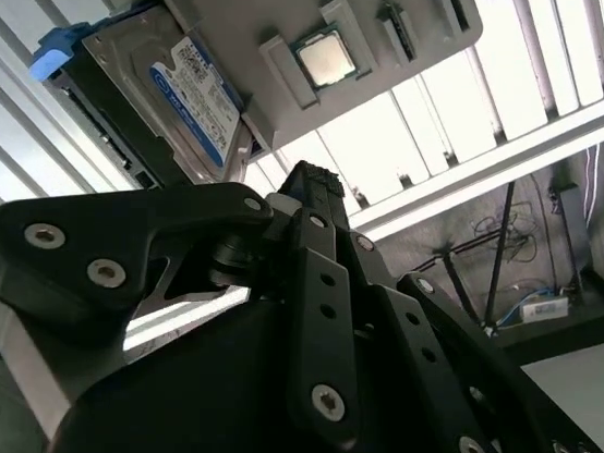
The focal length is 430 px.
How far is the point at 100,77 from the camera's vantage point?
0.163 m

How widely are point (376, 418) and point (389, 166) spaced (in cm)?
30.0

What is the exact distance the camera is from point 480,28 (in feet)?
0.950

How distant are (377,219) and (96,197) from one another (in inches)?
12.64

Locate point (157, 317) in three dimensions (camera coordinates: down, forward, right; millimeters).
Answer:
(95, 450, -152)

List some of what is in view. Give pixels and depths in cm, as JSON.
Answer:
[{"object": "disk", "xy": [172, 98], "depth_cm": 20.3}]

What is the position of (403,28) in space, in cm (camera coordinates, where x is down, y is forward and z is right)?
(-12.3, 26.6, 6.3)

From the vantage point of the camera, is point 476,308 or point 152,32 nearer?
point 152,32

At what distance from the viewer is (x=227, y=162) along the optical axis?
231mm

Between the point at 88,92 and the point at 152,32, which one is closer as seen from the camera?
the point at 88,92

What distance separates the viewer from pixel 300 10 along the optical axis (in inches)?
11.10

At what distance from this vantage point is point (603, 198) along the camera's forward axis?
1335mm

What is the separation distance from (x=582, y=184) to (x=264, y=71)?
131.9cm

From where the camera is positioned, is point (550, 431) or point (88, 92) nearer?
point (550, 431)

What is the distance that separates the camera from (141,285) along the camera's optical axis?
73 mm

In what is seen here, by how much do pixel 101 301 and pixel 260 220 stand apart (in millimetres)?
48

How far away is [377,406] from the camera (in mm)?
78

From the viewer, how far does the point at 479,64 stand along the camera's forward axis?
0.313 m
